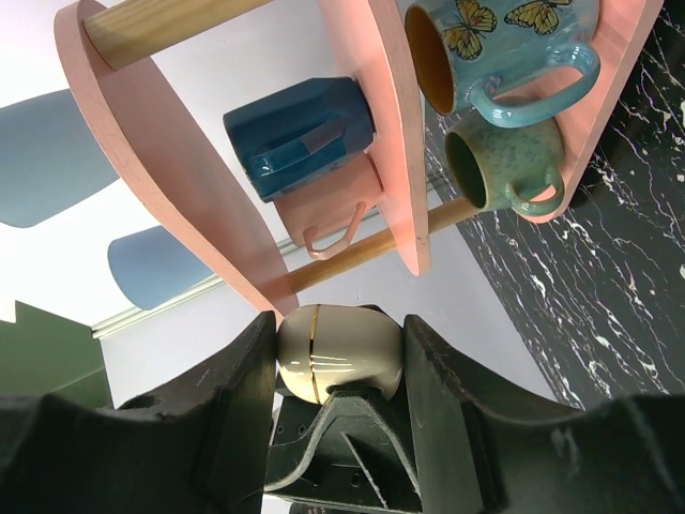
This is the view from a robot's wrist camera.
| the dark blue mug at (301, 133) size along longest axis | 11.1 cm |
| which nearer the dark blue mug at (301, 133) or the blue butterfly mug at (476, 48) | The blue butterfly mug |
| lens-to-speckled green glazed mug at (503, 166) distance | 38.1 cm |
| the dark blue mug at (301, 133) - width | 7.4 cm |
